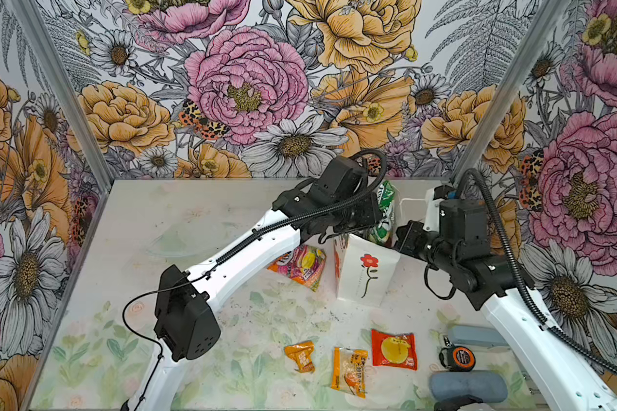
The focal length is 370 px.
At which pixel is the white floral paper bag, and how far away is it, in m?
(364, 267), 0.820 m
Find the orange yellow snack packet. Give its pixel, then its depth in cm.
(349, 366), 83.6 cm
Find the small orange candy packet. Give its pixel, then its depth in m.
(300, 352), 0.855 m
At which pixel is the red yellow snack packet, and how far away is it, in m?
(399, 351), 0.863 m
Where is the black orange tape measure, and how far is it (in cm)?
(458, 358), 83.4 cm
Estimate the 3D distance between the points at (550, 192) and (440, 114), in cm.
35.6
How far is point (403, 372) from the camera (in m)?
0.850
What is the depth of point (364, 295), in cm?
90.8
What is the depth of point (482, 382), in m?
0.803
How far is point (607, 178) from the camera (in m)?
0.739
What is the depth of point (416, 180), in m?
1.272
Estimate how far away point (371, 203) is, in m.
0.691
